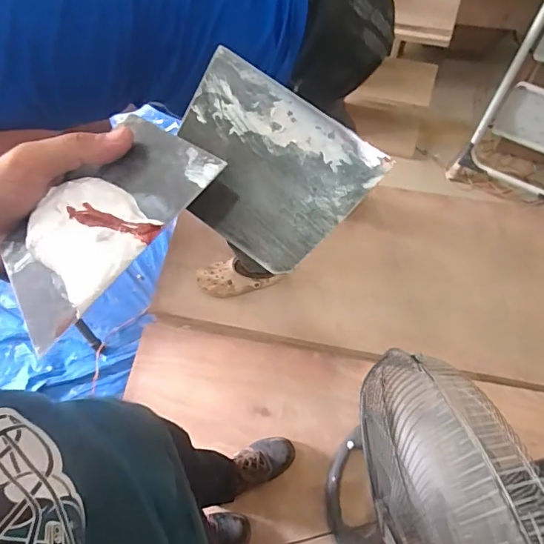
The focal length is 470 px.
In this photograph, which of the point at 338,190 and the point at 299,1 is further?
the point at 299,1

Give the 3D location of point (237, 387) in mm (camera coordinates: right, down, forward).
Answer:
(-106, 356, 1455)

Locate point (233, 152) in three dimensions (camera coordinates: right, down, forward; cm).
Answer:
(-2.4, -7.6, 30.1)

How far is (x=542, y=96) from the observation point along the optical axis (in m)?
1.57

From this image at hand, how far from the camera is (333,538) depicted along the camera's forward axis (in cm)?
127.8

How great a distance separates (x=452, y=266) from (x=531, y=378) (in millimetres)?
395

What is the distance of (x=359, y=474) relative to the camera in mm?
1308

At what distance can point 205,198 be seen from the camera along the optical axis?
30.2 centimetres

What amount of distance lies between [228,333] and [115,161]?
1.26 metres

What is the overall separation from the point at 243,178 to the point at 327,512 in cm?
124.0

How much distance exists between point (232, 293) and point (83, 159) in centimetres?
125.2

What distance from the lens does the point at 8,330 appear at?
1.73 m

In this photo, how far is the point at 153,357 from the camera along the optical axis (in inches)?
59.01

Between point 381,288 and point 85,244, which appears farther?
point 381,288

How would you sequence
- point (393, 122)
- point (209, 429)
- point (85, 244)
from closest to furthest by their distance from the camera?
1. point (85, 244)
2. point (209, 429)
3. point (393, 122)

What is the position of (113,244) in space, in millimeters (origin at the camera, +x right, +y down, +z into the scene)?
(-88, -15, 262)

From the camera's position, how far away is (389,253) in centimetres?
156.5

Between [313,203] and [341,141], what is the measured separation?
0.04m

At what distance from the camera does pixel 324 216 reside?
0.29m

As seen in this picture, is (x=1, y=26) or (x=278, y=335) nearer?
(x=1, y=26)

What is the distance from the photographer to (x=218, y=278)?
152.2 cm

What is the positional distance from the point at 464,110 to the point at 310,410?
1.50 meters

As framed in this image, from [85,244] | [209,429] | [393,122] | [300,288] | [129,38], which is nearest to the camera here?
[85,244]
